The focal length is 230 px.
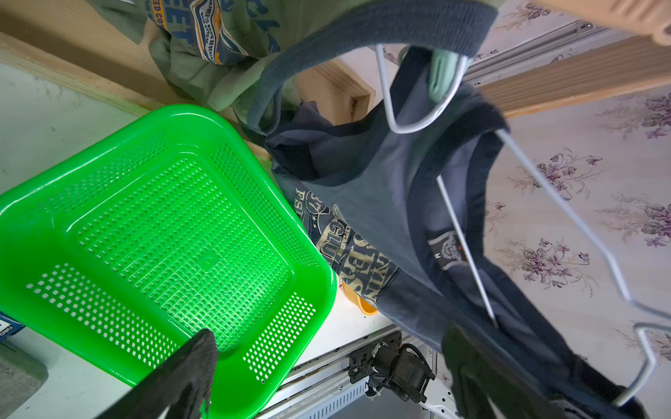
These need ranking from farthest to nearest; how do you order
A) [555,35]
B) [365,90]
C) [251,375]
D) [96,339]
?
[555,35] → [365,90] → [251,375] → [96,339]

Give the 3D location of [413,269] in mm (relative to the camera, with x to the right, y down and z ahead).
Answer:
(83, 59, 236)

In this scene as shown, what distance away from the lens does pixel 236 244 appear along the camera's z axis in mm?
411

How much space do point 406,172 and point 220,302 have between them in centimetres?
36.8

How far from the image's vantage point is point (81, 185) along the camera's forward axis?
0.25 meters

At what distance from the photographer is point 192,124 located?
30.7 centimetres

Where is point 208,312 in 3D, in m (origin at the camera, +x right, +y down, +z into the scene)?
(-0.202, 0.162, 0.386)

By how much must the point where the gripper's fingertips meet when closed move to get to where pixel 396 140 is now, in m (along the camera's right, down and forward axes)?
(0.054, -0.102, 0.098)

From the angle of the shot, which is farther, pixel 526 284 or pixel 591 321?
pixel 526 284

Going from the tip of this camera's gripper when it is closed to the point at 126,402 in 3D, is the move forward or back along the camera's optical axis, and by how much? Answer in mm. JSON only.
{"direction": "back", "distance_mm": 35}

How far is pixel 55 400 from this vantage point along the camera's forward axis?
0.945 ft

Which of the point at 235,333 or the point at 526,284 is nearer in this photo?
the point at 235,333

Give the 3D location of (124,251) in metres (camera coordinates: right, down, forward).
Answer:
(-0.282, 0.057, 0.321)

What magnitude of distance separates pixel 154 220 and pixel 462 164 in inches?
15.61

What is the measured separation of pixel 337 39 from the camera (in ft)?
0.46

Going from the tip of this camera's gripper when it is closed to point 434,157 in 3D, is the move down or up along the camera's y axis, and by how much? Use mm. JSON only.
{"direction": "up", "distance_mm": 86}

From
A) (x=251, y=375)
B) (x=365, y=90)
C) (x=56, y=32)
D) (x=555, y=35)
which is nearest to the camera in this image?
(x=56, y=32)

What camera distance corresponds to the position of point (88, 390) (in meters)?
0.31

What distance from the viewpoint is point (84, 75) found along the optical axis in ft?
0.85

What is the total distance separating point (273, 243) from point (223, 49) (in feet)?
0.97

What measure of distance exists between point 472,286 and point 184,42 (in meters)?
0.44

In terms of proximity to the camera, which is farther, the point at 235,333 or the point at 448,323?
the point at 235,333

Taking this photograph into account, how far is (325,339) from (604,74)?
582 millimetres

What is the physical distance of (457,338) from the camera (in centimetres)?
8.7

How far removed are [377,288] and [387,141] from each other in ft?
0.67

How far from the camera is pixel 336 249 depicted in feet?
1.16

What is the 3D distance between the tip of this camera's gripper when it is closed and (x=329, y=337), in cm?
50.9
